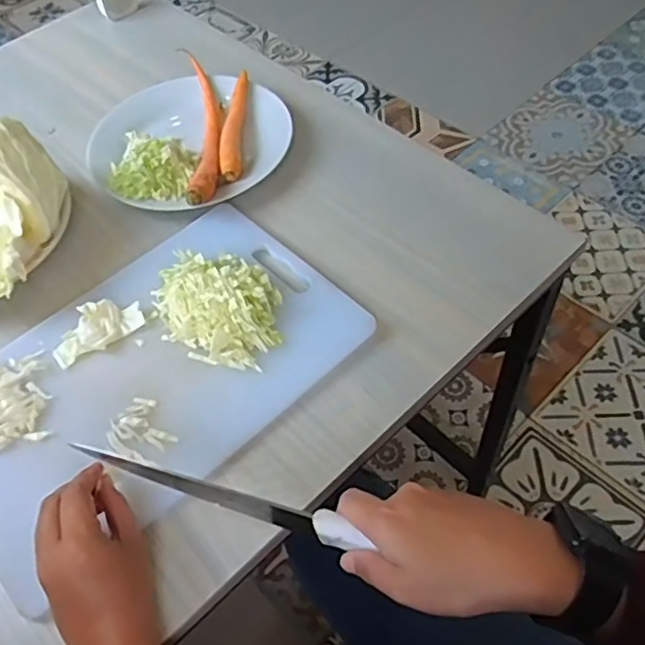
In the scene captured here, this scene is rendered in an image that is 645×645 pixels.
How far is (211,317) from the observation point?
0.555 metres

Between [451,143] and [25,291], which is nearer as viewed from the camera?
[25,291]

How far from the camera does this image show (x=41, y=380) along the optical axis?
55.1 centimetres

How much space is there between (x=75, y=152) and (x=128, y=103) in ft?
0.291

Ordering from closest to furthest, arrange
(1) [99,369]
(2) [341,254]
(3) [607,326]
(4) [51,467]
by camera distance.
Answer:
(4) [51,467], (1) [99,369], (2) [341,254], (3) [607,326]

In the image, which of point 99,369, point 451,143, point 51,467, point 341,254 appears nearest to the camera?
point 51,467

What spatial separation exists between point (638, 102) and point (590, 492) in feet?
3.955

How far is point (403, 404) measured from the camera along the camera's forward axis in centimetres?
53.3

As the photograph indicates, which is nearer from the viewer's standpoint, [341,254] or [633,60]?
[341,254]

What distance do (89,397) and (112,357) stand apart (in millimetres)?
41

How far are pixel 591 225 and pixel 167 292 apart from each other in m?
1.296

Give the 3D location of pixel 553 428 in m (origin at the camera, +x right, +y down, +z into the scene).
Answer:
(0.462, 0.212, 1.277)

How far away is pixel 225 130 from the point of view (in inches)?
28.18

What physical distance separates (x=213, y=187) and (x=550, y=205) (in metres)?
1.243

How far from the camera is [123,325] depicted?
57.8 cm

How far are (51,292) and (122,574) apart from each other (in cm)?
31.9

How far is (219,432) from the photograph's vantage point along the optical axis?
1.700 feet

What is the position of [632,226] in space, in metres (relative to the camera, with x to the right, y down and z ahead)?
(0.751, -0.233, 1.548)

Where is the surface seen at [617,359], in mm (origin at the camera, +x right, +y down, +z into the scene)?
(626, 78, 1356)

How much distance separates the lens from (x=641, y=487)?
3.910ft

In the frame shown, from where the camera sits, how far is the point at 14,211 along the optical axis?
587mm

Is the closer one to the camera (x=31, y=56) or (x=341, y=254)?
(x=341, y=254)

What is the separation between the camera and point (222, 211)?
65.0 centimetres
